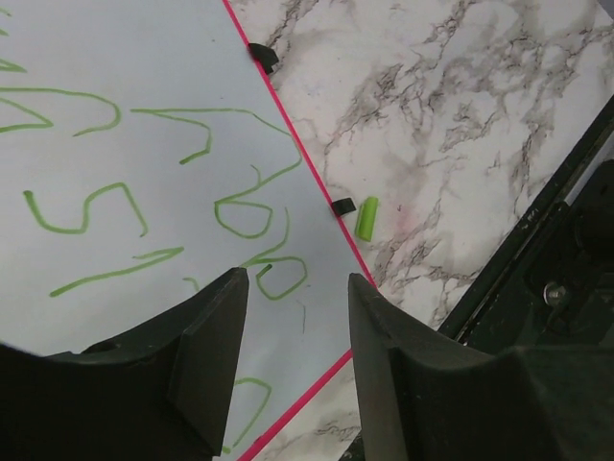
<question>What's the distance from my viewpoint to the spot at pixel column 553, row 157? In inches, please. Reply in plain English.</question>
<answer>The spot at pixel column 553, row 157 is at a depth of 16.8 in.</answer>
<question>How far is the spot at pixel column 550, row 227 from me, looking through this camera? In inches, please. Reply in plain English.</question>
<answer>Seen from the camera, the spot at pixel column 550, row 227 lies at a depth of 16.2 in.</answer>
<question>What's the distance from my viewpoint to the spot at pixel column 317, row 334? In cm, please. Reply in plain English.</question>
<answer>From the viewpoint of this photo, the spot at pixel column 317, row 334 is 26.2 cm away.</answer>
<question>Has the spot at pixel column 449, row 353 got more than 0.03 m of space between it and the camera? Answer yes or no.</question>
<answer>Yes</answer>
